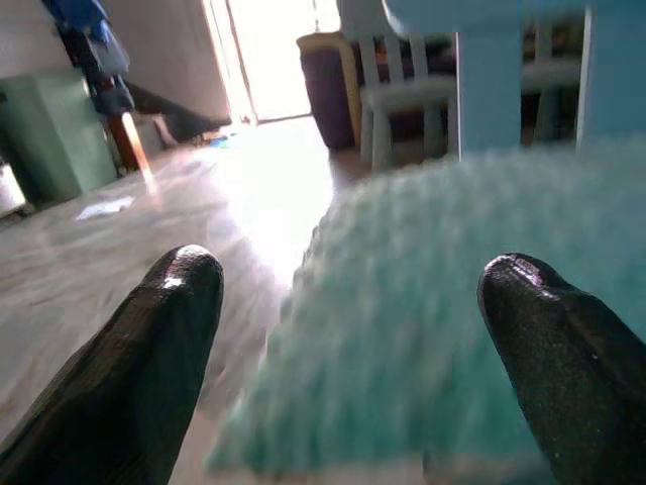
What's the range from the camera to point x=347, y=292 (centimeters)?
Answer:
Looks like 17.8 centimeters.
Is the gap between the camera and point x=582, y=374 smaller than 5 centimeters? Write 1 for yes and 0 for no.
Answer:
0
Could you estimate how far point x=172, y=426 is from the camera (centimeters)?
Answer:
Approximately 7.3 centimeters.
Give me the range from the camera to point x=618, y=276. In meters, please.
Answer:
0.151 meters from the camera.
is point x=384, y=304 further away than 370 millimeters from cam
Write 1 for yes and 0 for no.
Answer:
0
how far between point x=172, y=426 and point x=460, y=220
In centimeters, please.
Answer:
My estimate is 16.7 centimeters.
